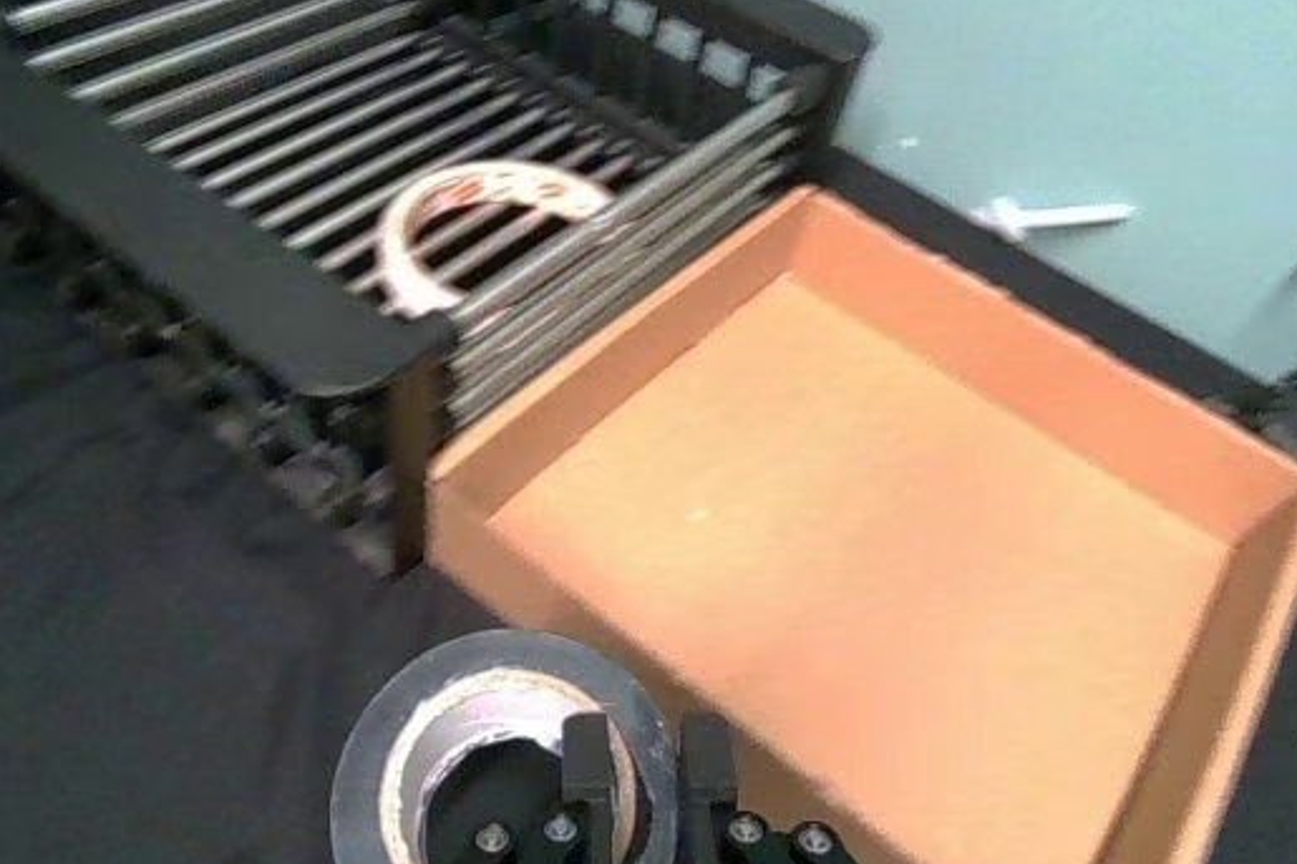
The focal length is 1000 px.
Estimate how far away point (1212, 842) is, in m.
0.26
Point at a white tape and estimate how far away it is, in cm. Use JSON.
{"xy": [499, 182], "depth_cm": 37.9}
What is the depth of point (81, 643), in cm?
25.8
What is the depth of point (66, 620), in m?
0.26
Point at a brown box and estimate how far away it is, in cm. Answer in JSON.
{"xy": [983, 580], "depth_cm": 31.1}
